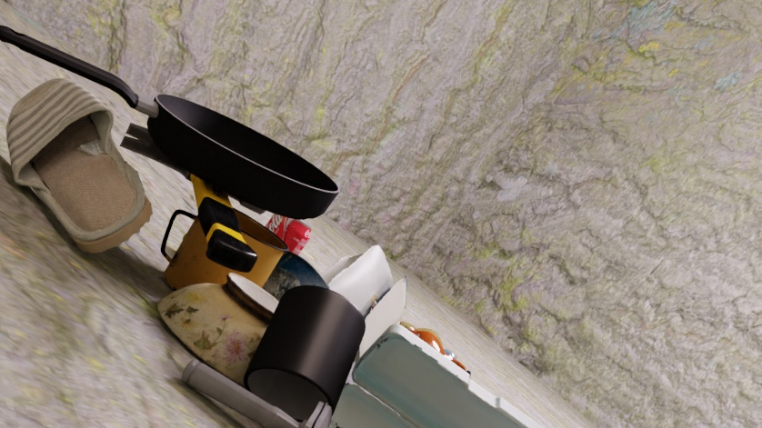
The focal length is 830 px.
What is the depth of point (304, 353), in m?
0.67
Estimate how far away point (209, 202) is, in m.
0.75
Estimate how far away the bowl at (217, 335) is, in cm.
76.6
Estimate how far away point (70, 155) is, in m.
0.79
